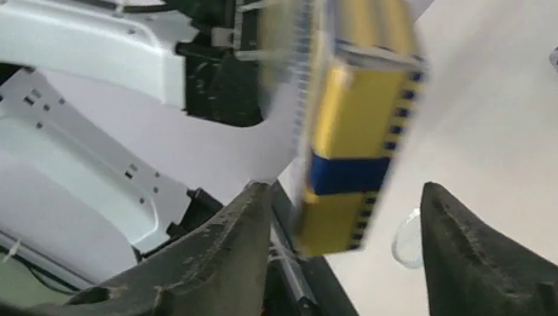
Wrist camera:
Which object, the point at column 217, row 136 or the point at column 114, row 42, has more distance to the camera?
The point at column 217, row 136

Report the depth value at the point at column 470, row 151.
481 mm

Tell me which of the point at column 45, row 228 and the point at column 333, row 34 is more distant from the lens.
The point at column 45, row 228

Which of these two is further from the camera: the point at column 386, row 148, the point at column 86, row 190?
The point at column 86, row 190

